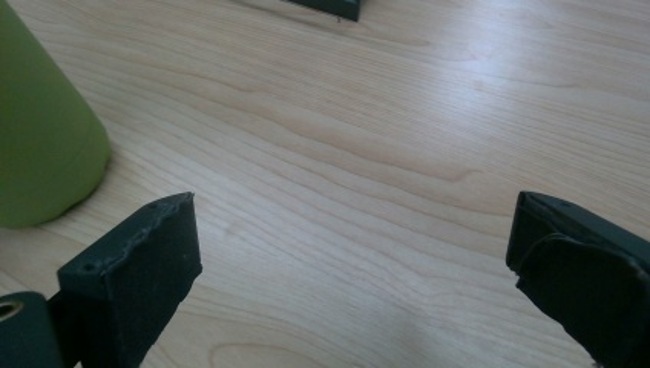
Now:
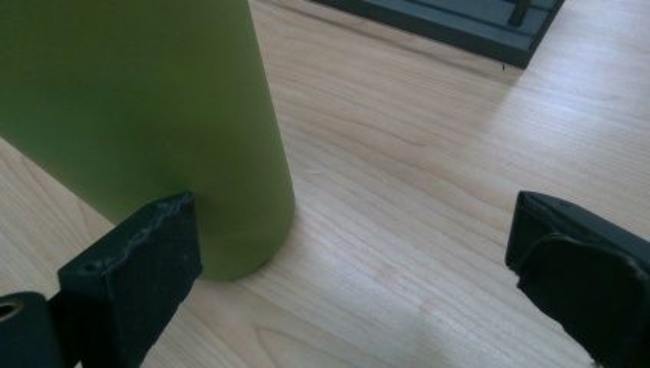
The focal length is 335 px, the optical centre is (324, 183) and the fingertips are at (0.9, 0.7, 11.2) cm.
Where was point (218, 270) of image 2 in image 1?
[20, 217]
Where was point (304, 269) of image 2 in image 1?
[118, 209]
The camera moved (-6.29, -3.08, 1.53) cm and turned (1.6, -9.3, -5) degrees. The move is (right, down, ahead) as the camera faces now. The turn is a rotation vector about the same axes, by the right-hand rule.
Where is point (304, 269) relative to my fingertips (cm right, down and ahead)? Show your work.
Match in image 1: (118, 209)
Lens distortion: small
With the camera's turn undone = (118, 209) rotated by (-1.6, 9.3, 5) degrees = (185, 202)
Disparity in x = 185 - 304 = -119 px
Pixels from centre = 185 - 324 = -139 px
Depth = (focal length * move right - pixels from centre * move ahead) / disparity = (335 * (-6.29) - (-139) * 1.53) / (-119) = (-2107.15 - (-212.67)) / (-119) = -1894.48 / (-119) = 15.9 cm
Right of the camera = (x - centre x) * depth / focal length = (304 - 324) * 15.9 / 335 = -0.9 cm
Down from the camera = (y - centre y) * depth / focal length = (269 - 183) * 15.9 / 335 = 4.1 cm
Offset = (right, down, depth) - fingertips = (-0.9, 4.1, 15.9) - (0.9, 0.7, 11.2) = (-1.8, 3.4, 4.7) cm
If I closed now, would that point be between the fingertips? no
